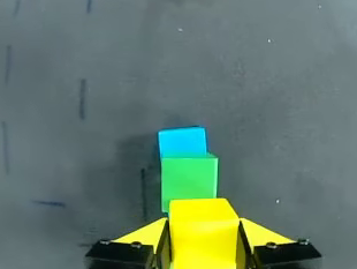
[request] What's the spatial distance between the small yellow cube at [204, 246] and the spot at pixel [67, 220]?
[reply] ~14.0cm.
[request] Length of the straight line joining the spot at pixel [168, 185] and the spot at pixel [26, 6]?
[reply] ~21.5cm.
[request] Can you tell me which is farther away, the spot at pixel [168, 185] or the small yellow cube at [204, 246]?
[reply] The spot at pixel [168, 185].
